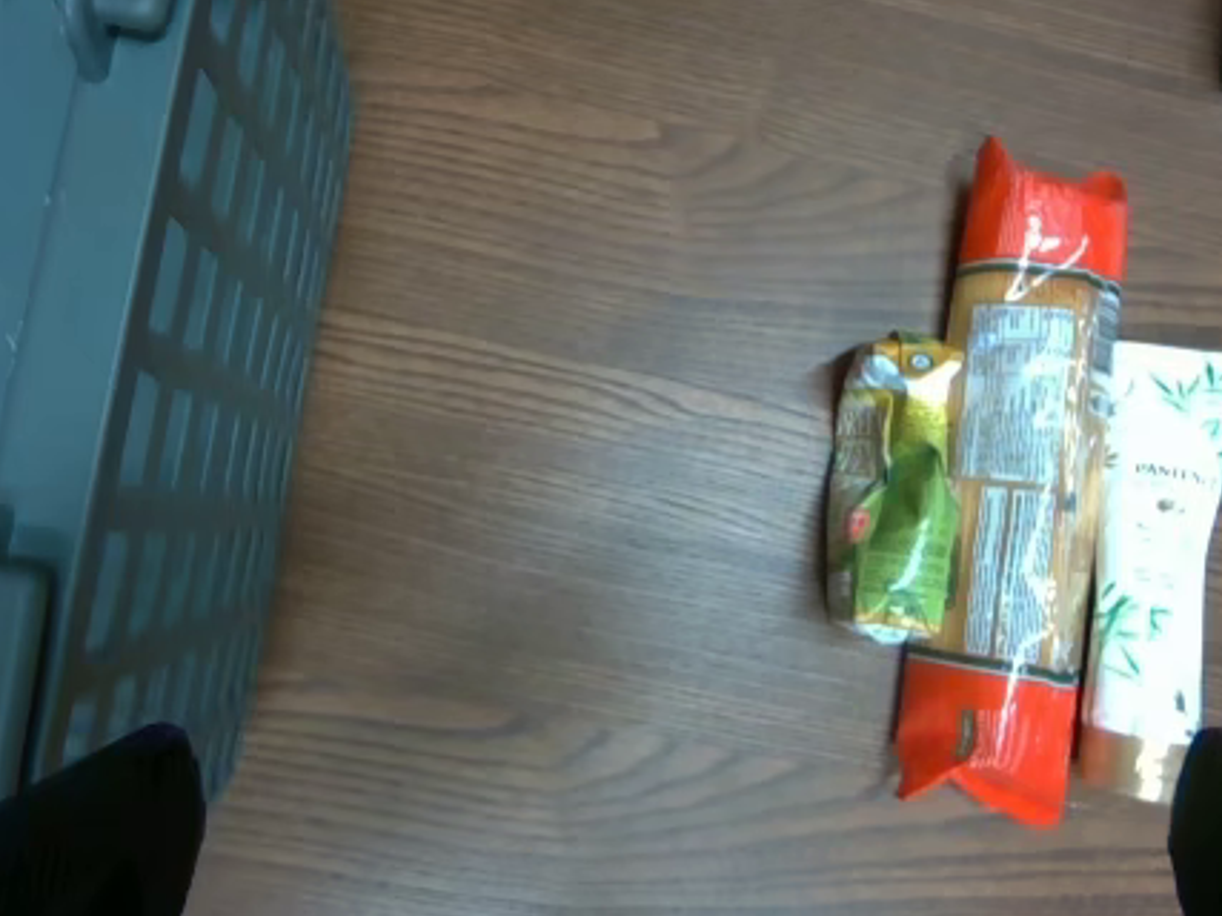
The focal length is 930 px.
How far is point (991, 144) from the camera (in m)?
0.441
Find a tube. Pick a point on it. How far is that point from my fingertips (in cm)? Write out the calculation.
Where the fingertips would meet: at (665, 777), depth ≈ 9.5 cm
Tube: at (1189, 390), depth ≈ 44.0 cm
Ahead = object depth - fingertip depth = 44.0 - 9.5 = 34.5 cm
Right of the fingertips ≈ 24.6 cm
Down from the fingertips ≈ -6.1 cm
Straight-line distance = √(ahead² + right² + down²) = √(34.5² + 24.6² + (-6.1)²) = 42.8 cm
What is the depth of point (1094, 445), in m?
0.422
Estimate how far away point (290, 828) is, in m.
0.407
